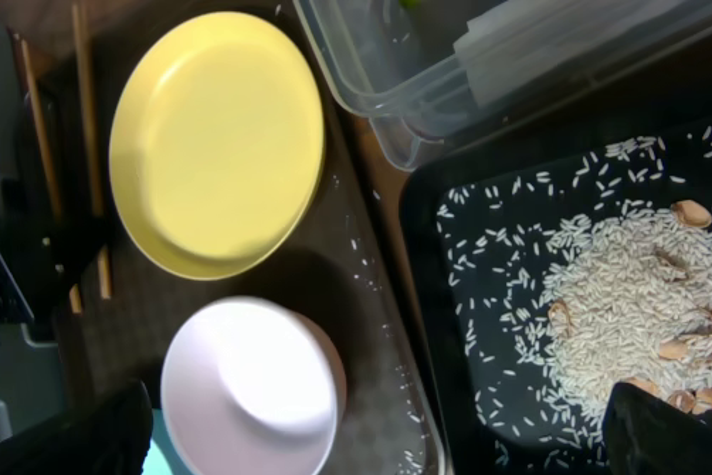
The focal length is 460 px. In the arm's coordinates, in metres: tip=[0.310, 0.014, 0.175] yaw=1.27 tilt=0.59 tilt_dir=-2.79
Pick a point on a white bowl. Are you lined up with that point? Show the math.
White bowl: at (254, 384)
Going straight down, the gripper lands at: (492, 322)
Error right in the picture ≈ -0.160 m
Error up in the picture ≈ -0.049 m
Picture right, in the arm's axes = (cos(yaw), sin(yaw)) = (cos(1.27), sin(1.27)) = (0.296, 0.955)
Picture up, in the arm's axes = (-sin(yaw), cos(yaw)) = (-0.955, 0.296)
Move = error right × picture right + error up × picture up = -0.160 × (0.296, 0.955) + (-0.049) × (-0.955, 0.296) = (-0.001, -0.167) m
New position = tip + move = (0.310, 0.014) + (-0.001, -0.167) = (0.309, -0.153) m
Length of the move = √((-0.001)² + (-0.167)²) = 0.167 m
Lined up (within 0.02 m)? 0.167 ≥ 0.02, so no
